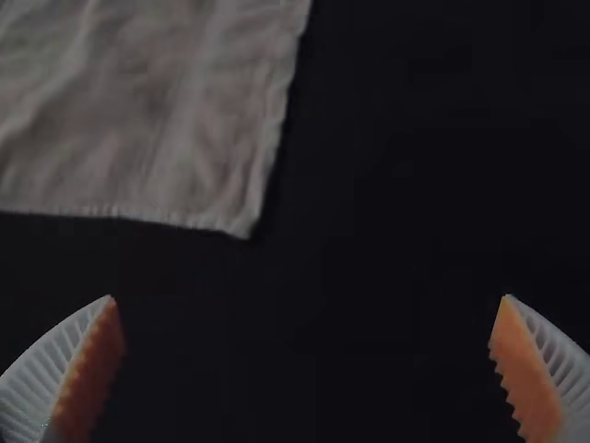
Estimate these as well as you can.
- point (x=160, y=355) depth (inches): 10.5
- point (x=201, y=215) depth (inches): 11.6
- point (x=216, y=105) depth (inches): 12.8
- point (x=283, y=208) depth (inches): 11.4
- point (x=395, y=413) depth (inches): 9.3
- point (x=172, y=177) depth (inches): 12.2
